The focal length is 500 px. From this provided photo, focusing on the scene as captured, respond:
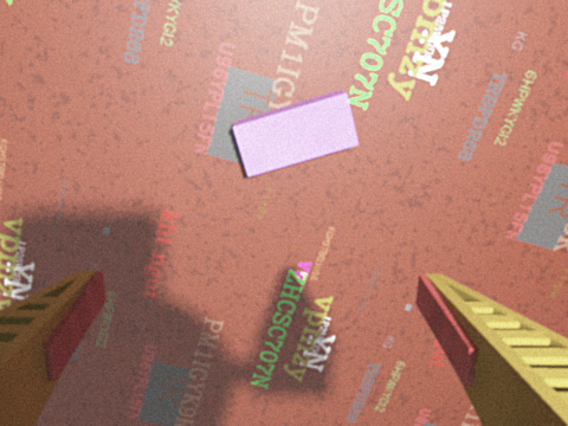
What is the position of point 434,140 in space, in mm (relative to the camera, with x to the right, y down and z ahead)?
(96, -46, 324)

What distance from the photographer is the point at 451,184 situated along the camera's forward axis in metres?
0.335

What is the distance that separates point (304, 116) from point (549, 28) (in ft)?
0.511

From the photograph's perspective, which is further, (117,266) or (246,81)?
(117,266)

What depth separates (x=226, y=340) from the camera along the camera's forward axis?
36.4 centimetres

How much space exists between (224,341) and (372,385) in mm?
118

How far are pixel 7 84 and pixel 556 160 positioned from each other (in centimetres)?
34.8

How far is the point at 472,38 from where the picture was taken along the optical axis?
305 millimetres

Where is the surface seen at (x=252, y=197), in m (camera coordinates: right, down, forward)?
(-0.021, -0.011, 0.329)

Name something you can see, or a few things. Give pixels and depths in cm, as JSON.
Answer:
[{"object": "block", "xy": [296, 133], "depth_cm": 29.6}]

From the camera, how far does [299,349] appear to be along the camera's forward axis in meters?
0.370

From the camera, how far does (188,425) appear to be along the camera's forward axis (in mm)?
387

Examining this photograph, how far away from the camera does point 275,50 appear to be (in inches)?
11.78

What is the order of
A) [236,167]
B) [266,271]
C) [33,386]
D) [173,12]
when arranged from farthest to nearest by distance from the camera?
1. [266,271]
2. [236,167]
3. [173,12]
4. [33,386]

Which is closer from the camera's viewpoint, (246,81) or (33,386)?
(33,386)

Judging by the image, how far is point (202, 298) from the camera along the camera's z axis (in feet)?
1.153

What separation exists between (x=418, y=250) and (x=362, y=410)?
138mm

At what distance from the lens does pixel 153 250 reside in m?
0.337
